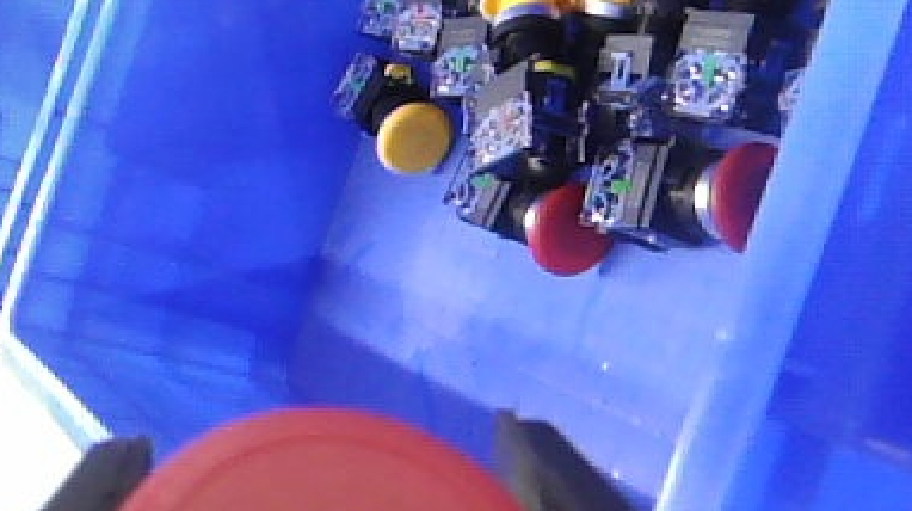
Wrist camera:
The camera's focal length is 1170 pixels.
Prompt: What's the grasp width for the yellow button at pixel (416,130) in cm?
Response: 3.6 cm.

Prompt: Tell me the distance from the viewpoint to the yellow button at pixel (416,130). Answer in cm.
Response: 56.0 cm.

